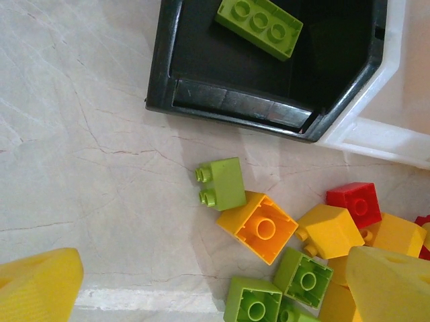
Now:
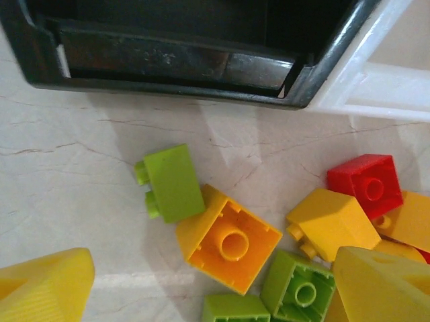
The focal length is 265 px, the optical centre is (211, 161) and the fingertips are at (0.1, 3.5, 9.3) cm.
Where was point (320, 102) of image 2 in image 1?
[326, 139]
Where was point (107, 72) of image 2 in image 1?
[196, 105]
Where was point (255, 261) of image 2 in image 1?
[278, 243]
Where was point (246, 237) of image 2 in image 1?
[274, 224]
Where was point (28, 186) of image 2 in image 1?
[118, 177]
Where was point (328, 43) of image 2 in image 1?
[334, 102]
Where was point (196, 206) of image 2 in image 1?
[241, 200]
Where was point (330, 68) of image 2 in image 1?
[335, 118]
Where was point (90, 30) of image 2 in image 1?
[196, 80]
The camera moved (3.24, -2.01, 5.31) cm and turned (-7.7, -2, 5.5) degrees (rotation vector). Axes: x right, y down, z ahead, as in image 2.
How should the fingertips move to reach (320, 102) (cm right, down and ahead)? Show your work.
In image 1: (326, 139)
Lens distortion: small
Corrected for the turn = (326, 139) rotated by (7.7, 2, -5.5) degrees = (336, 90)
Shift in x = 336 - 320 = 16 px
Pixels from centre = 336 - 211 = 125 px
Depth = (focal length * move right - pixels from centre * move ahead) / shift = (265 * 3.24 - 125 * 5.31) / 16 = (858.6 - 663.75) / 16 = 194.85 / 16 = 12.2 cm
Right of the camera = (x - centre x) * depth / focal length = (320 - 211) * 12.2 / 265 = 5.0 cm
Down from the camera = (y - centre y) * depth / focal length = (102 - 161) * 12.2 / 265 = -2.7 cm
Offset = (right, down, depth) - fingertips = (5.0, -2.7, 12.2) - (0.1, 3.5, 9.3) = (4.9, -6.2, 2.9) cm
Is that point where the fingertips would close? no
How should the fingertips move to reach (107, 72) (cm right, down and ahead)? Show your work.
In image 1: (196, 105)
Lens distortion: small
Corrected for the turn = (196, 105) rotated by (7.7, 2, -5.5) degrees = (198, 68)
Shift in x = 198 - 107 = 91 px
Pixels from centre = 198 - 211 = -13 px
Depth = (focal length * move right - pixels from centre * move ahead) / shift = (265 * 3.24 - (-13) * 5.31) / 91 = (858.6 - (-69.03)) / 91 = 927.63 / 91 = 10.2 cm
Right of the camera = (x - centre x) * depth / focal length = (107 - 211) * 10.2 / 265 = -4.0 cm
Down from the camera = (y - centre y) * depth / focal length = (72 - 161) * 10.2 / 265 = -3.4 cm
Offset = (right, down, depth) - fingertips = (-4.0, -3.4, 10.2) - (0.1, 3.5, 9.3) = (-4.1, -6.9, 0.9) cm
Is that point where the fingertips would close? no
